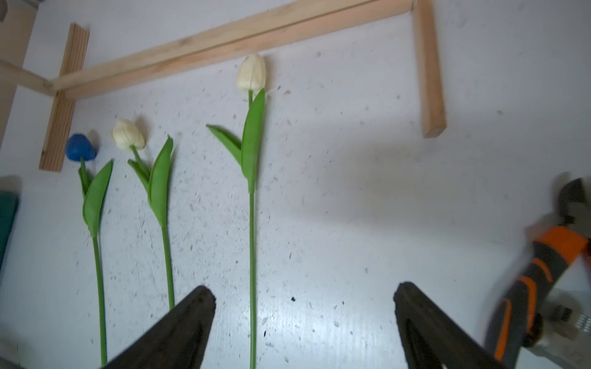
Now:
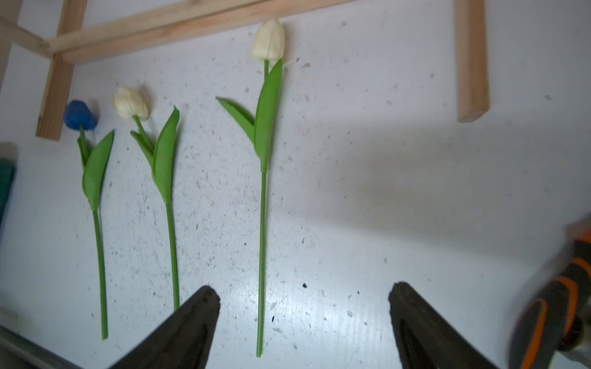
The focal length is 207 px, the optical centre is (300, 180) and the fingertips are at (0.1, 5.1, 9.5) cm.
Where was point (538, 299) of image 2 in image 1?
[505, 299]
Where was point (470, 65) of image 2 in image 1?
[428, 88]
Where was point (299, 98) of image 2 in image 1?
[282, 123]
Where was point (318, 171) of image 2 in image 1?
[301, 188]
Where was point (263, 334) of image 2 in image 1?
[255, 350]
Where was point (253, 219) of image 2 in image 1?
[244, 238]
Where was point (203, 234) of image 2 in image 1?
[197, 255]
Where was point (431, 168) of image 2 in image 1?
[403, 180]
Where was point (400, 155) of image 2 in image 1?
[375, 170]
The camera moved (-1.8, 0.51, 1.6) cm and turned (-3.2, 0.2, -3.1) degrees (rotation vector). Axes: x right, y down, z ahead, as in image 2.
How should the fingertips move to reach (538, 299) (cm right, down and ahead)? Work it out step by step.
Match in image 1: (505, 299)
Lens distortion: small
Without the rotation = (505, 299) rotated by (3.2, -0.2, 3.1) degrees = (491, 294)
Parallax in x = 491 - 538 = -47 px
Pixels from centre = 491 - 300 = 191 px
Depth = (focal length · move right - pixels from centre · move ahead) / parallax = (207 · (-1.8) - 191 · 1.6) / (-47) = (-372.6 - 305.6) / (-47) = -678.2 / (-47) = 14.4 cm
Right of the camera ≈ 16.7 cm
Down from the camera ≈ 7.8 cm
Offset = (right, down, depth) - fingertips = (16.7, 7.8, 14.4) - (0.1, 5.1, 9.5) = (16.6, 2.7, 4.9) cm
If I closed now, would that point be between the fingertips? no
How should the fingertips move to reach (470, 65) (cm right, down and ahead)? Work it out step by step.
Match in image 1: (428, 88)
Lens distortion: small
Without the rotation = (428, 88) rotated by (3.2, -0.2, 3.1) degrees = (436, 81)
Parallax in x = 436 - 470 = -34 px
Pixels from centre = 436 - 300 = 136 px
Depth = (focal length · move right - pixels from centre · move ahead) / parallax = (207 · (-1.8) - 136 · 1.6) / (-34) = (-372.6 - 217.6) / (-34) = -590.2 / (-34) = 17.4 cm
Right of the camera ≈ 14.3 cm
Down from the camera ≈ -9.1 cm
Offset = (right, down, depth) - fingertips = (14.3, -9.1, 17.4) - (0.1, 5.1, 9.5) = (14.2, -14.2, 7.9) cm
If I closed now, would that point be between the fingertips? no
